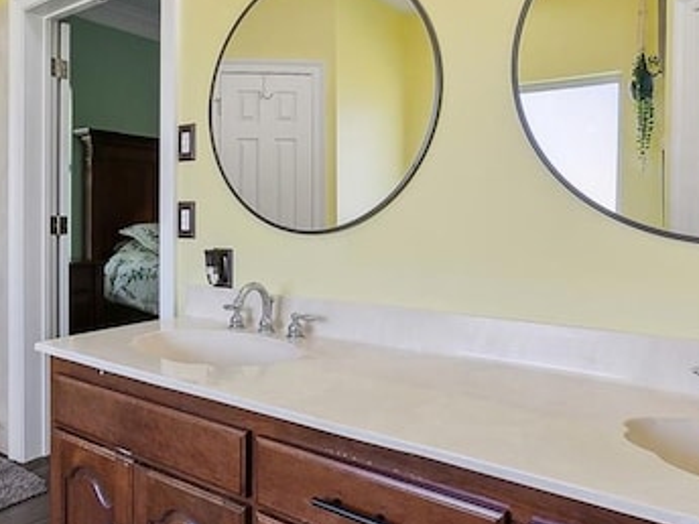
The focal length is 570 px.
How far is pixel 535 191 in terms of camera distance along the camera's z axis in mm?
1317

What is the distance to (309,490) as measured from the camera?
3.19 ft

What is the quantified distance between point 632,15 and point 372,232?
0.71 m

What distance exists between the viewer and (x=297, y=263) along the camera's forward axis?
1.63 m

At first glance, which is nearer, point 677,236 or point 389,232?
point 677,236

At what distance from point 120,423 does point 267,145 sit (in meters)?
0.88

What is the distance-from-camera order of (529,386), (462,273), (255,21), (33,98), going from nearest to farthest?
(529,386), (462,273), (255,21), (33,98)

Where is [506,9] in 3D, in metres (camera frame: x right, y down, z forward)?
(0.34, -0.57, 1.32)

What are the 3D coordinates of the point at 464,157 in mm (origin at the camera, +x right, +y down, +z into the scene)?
(255, -249, 1390)

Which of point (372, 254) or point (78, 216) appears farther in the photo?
point (78, 216)

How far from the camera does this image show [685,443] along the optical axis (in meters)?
1.04

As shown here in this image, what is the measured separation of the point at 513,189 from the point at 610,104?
25cm

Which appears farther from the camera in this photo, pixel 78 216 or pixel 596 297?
pixel 78 216

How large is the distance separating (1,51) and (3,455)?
1874mm

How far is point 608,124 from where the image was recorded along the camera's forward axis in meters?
1.27

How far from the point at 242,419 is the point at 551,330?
676 millimetres

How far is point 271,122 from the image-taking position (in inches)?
65.6

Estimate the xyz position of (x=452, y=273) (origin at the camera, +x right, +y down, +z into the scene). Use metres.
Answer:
(0.23, 0.02, 1.41)

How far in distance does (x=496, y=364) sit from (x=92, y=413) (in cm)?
92

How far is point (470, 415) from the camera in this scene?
985 millimetres

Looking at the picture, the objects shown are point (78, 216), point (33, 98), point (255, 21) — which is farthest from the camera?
point (78, 216)

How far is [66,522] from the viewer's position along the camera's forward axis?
1.35 metres

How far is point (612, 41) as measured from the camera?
126cm
